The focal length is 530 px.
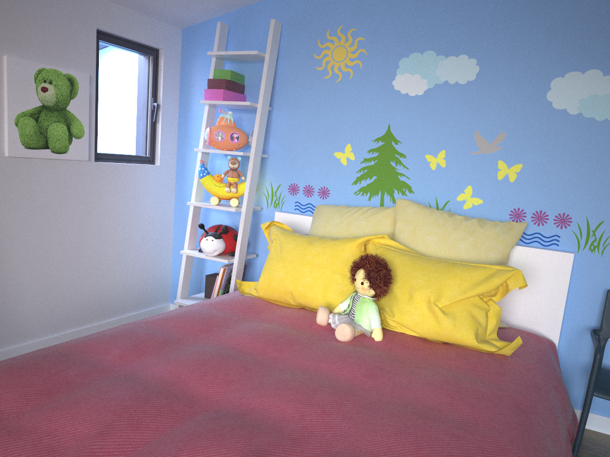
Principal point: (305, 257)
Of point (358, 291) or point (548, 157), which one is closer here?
point (358, 291)

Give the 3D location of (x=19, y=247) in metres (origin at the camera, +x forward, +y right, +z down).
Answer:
(2.55, -1.38, -0.05)

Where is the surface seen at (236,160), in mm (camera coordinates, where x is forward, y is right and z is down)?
(2955, -385, -545)

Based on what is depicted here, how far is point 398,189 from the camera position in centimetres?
275

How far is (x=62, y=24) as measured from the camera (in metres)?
2.56

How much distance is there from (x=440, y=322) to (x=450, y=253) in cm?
43

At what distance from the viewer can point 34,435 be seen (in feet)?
3.92

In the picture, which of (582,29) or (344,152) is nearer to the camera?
(582,29)

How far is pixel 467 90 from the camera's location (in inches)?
99.7

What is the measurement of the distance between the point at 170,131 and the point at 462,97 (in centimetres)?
179

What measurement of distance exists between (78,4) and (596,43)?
7.96 feet

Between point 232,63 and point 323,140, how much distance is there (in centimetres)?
77

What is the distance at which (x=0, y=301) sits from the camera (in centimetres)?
251

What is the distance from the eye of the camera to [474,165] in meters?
2.56

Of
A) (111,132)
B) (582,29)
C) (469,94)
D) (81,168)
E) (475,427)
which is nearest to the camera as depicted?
(475,427)

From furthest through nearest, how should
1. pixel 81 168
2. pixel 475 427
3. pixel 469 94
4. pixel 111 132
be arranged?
1. pixel 111 132
2. pixel 81 168
3. pixel 469 94
4. pixel 475 427

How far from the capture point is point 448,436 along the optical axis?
4.30 feet

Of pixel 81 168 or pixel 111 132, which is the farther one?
pixel 111 132

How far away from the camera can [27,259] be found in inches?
102

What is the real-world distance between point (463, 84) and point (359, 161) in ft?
2.10

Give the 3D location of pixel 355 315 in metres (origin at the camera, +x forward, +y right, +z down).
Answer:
(2.03, 0.20, 0.22)

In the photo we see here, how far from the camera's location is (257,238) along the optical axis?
319 centimetres

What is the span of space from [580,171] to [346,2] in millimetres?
1450
